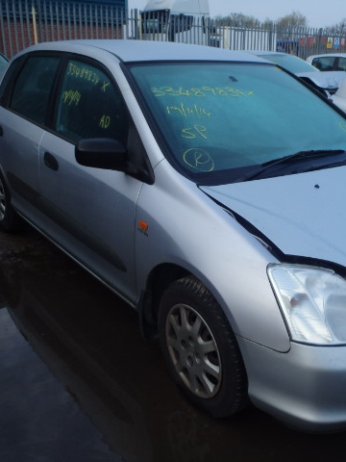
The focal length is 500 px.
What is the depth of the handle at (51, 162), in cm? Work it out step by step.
Edge pixels: (43, 154), (58, 169)
True size ≈ 11.8 cm
Size in the image = √((58 − 43)² + (169 − 154)²) = 21 px
Depth = focal length × true size ÷ size in the image = 500 × 11.8 ÷ 21 = 281.0 cm
